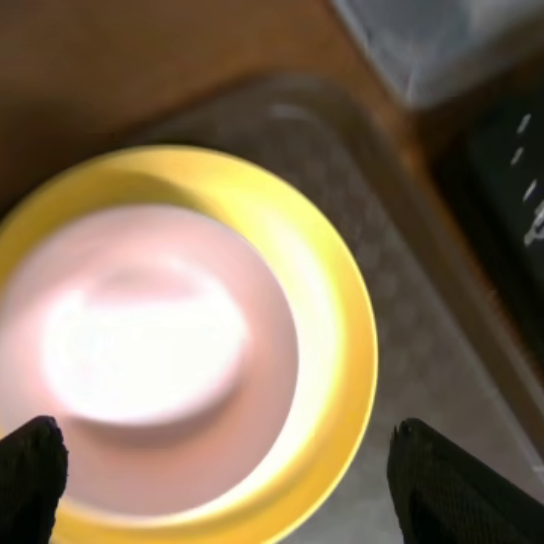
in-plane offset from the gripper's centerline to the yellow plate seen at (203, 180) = 8 mm to the left; 8 mm up
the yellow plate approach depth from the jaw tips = 160 mm
